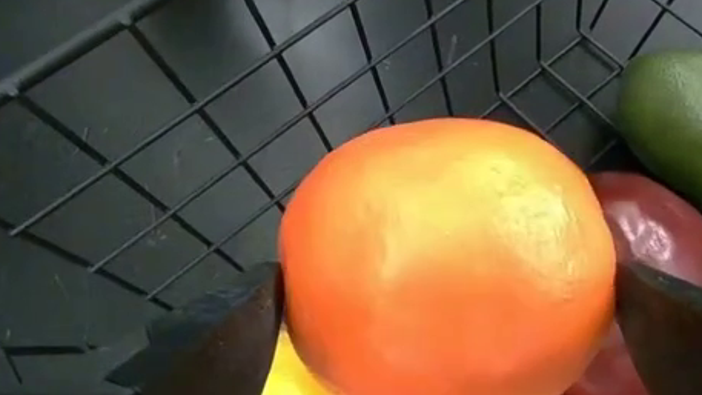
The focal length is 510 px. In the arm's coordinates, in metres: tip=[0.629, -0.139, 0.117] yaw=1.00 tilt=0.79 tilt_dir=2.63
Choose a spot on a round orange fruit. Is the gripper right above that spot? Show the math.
Round orange fruit: pixel (447, 269)
Going straight down, the gripper lands at: (461, 291)
Offset right in the picture ≈ -0.004 m
Offset up in the picture ≈ -0.004 m
Picture right, in the arm's axes = (cos(yaw), sin(yaw)) = (cos(1.00), sin(1.00)) = (0.540, 0.841)
Picture up, in the arm's axes = (-sin(yaw), cos(yaw)) = (-0.841, 0.540)
Move = offset right × picture right + offset up × picture up = -0.004 × (0.540, 0.841) + (-0.004) × (-0.841, 0.540) = (0.001, -0.006) m
Goal = tip + move = (0.629, -0.139) + (0.001, -0.006) = (0.630, -0.145) m
Distance to move = √(0.001² + (-0.006)²) = 0.006 m
Lined up (within 0.02 m)? 0.006 < 0.02, so yes
